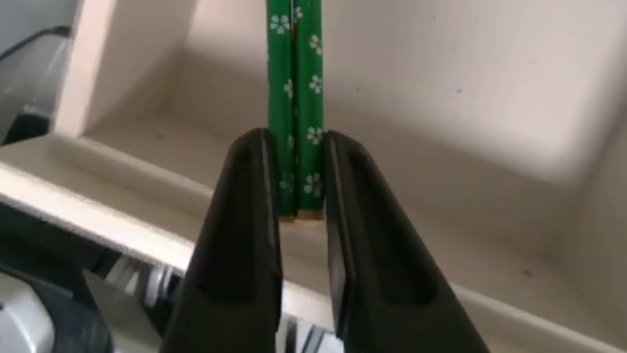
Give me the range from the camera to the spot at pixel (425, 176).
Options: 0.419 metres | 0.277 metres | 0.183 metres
0.419 metres

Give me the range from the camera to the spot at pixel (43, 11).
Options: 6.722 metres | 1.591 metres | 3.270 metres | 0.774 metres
0.774 metres

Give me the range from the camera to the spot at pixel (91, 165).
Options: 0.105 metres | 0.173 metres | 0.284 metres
0.284 metres

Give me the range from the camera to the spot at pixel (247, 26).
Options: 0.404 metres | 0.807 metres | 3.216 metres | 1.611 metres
0.404 metres

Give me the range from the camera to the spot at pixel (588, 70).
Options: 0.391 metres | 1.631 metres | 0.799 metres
0.391 metres

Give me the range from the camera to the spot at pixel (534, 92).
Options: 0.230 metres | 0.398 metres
0.398 metres

